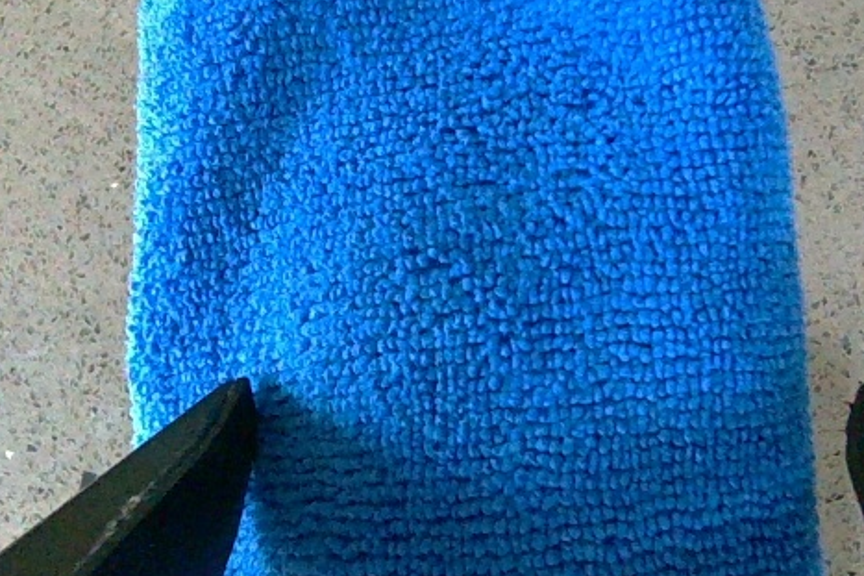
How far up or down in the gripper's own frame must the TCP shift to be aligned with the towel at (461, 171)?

1.2 inches up

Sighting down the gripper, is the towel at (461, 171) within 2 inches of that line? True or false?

true

